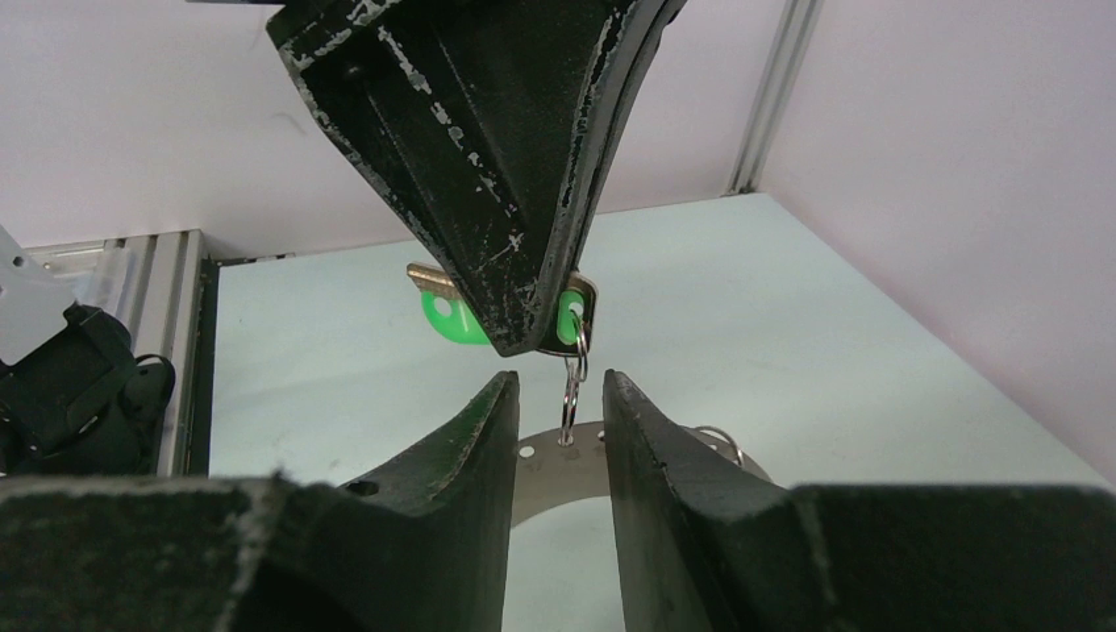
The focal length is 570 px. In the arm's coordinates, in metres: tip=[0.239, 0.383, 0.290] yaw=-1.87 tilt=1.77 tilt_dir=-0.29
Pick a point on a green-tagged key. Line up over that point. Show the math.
Green-tagged key: pixel (454, 323)
Spot straight below the gripper: (560, 383)
Gap right in the image ≈ -0.029 m
Gap up in the image ≈ 0.012 m
Image right, in the arm's axes = (cos(yaw), sin(yaw)) = (cos(-1.87), sin(-1.87)) = (-0.295, -0.956)
Image up, in the arm's axes = (-sin(yaw), cos(yaw)) = (0.956, -0.295)
Move = gap right × image right + gap up × image up = -0.029 × (-0.295, -0.956) + 0.012 × (0.956, -0.295) = (0.020, 0.024) m
New position = tip + move = (0.239, 0.383) + (0.020, 0.024) = (0.259, 0.407) m
Distance to move = √(0.020² + 0.024²) = 0.031 m
Lined up already (within 0.02 m)? 0.031 ≥ 0.02, so no
